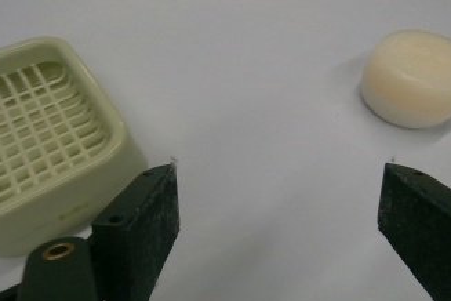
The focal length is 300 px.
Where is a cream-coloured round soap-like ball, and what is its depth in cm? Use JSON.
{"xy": [421, 71], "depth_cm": 17.7}
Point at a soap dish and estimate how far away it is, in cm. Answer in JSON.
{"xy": [50, 158], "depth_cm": 15.7}
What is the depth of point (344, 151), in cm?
18.5
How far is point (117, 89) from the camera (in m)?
0.212
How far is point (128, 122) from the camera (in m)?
0.195
